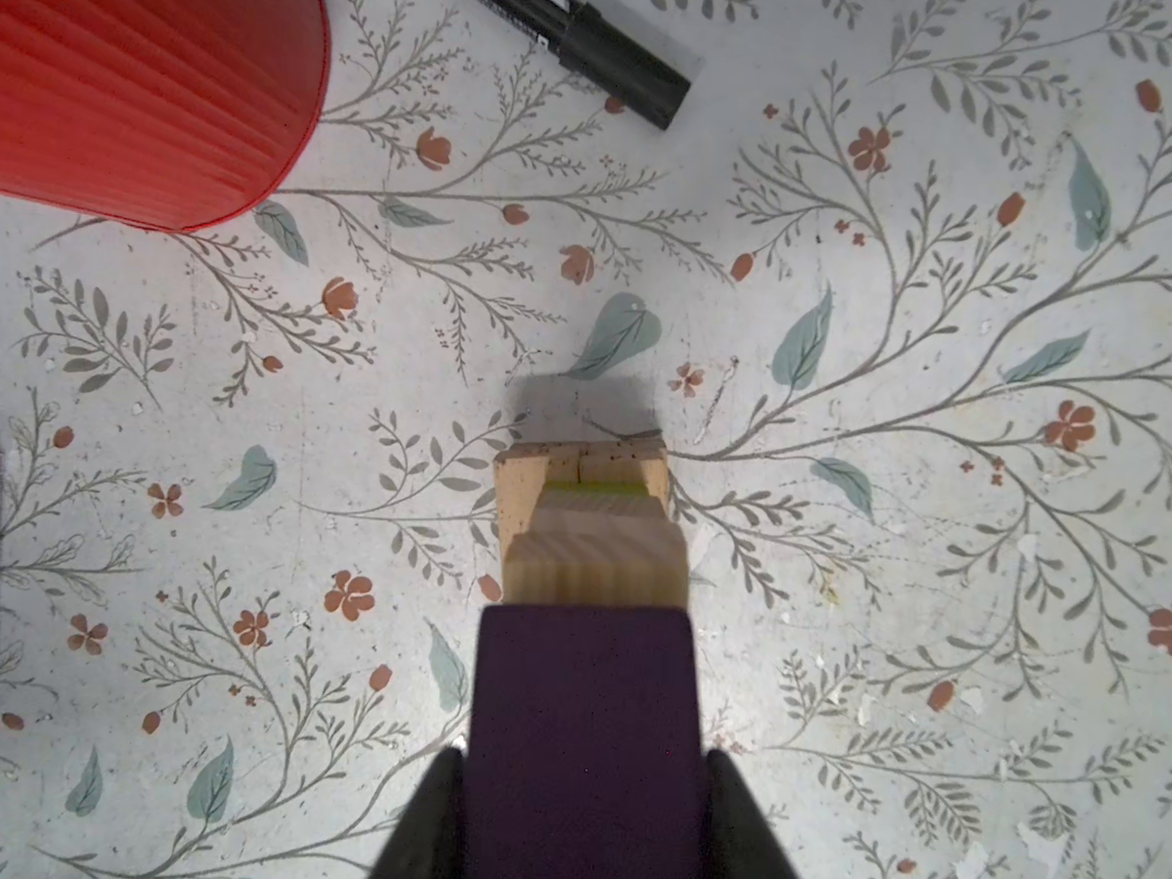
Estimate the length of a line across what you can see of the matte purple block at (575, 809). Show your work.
True span ≈ 2.8 cm
Edges: (462, 809), (704, 809)
Span in the image = 704 − 462 = 242 px
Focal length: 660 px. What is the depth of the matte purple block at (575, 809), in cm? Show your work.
Depth = focal length × true span ÷ span in the image = 660 × 2.8 ÷ 242 = 7.6 cm
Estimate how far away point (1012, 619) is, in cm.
22.2
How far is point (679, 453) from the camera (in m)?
0.217
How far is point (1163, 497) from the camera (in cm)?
21.6
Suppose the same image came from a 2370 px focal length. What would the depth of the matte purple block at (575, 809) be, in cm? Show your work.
Depth = focal length × true span ÷ span in the image = 2370 × 2.8 ÷ 242 = 27.4 cm
